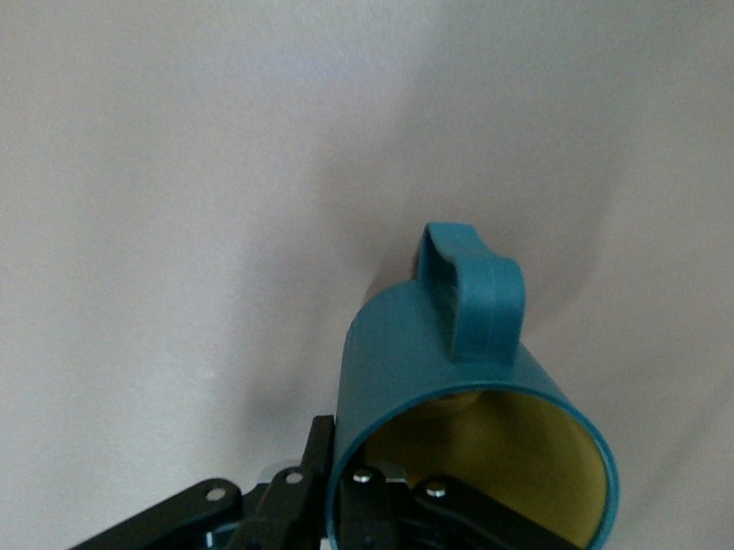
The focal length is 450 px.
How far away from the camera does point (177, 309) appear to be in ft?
0.697

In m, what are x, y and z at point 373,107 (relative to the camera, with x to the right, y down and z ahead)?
(0.001, -0.071, 0.185)

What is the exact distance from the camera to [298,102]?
0.183m

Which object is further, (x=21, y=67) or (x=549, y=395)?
(x=21, y=67)

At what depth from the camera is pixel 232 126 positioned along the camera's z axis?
0.609 ft

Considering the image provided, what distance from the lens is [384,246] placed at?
20.4cm

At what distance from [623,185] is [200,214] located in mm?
190

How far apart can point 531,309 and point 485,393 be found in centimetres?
4.8

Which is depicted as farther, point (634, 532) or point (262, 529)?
point (634, 532)

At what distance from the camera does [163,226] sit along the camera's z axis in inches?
7.83

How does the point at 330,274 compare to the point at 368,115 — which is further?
the point at 330,274

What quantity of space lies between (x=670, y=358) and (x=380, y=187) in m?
0.170

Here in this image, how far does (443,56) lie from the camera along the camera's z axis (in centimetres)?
17.9

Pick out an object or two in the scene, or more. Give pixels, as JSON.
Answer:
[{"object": "cup", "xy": [465, 391]}]

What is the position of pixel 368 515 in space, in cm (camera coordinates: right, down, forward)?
(0.0, 5.1, 9.5)

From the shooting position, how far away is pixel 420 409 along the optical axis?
0.203 meters

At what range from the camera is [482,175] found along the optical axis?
0.640 ft

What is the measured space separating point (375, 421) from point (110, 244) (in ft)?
0.524
